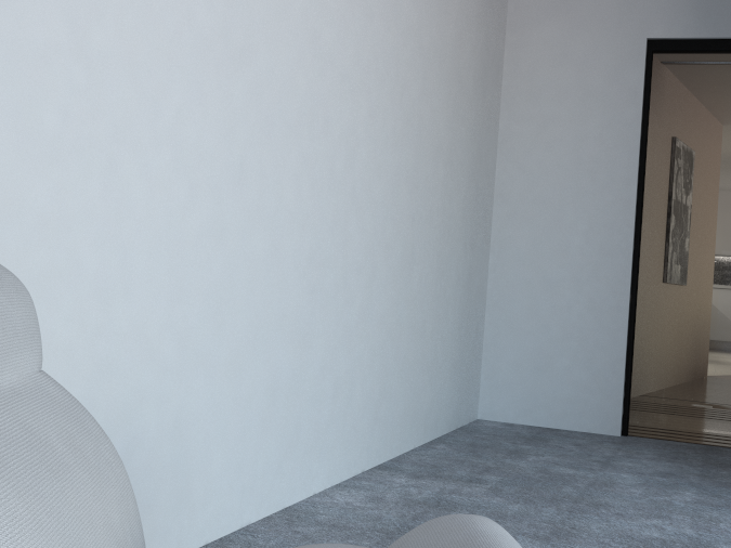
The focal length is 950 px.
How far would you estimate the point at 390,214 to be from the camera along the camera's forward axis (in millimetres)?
3660

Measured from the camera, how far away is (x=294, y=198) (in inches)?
113

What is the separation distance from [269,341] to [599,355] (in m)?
2.64

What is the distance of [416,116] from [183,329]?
5.97 ft

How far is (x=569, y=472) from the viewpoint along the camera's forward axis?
12.6ft

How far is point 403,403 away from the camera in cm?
397

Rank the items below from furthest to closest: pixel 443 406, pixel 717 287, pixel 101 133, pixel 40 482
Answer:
pixel 717 287, pixel 443 406, pixel 101 133, pixel 40 482

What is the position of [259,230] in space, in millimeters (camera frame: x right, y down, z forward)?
(-294, -123, 2678)

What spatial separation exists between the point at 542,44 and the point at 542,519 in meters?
2.93

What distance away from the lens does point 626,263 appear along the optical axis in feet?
16.1

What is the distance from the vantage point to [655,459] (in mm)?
4267

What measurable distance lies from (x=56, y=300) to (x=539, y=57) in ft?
12.3

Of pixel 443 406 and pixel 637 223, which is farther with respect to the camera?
pixel 637 223

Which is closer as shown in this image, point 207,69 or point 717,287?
point 207,69

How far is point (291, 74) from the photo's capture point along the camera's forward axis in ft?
9.16

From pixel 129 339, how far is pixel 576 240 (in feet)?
10.8

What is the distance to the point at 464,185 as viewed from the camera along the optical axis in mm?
4600

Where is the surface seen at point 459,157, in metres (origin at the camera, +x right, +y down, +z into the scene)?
(0.45, -0.55, 4.50)

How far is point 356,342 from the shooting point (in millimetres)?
3430

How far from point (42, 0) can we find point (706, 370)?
8528 mm

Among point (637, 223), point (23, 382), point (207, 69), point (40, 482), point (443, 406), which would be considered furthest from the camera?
point (637, 223)

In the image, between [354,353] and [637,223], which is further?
[637,223]

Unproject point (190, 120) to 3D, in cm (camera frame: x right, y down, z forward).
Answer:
(-42, -37, 231)
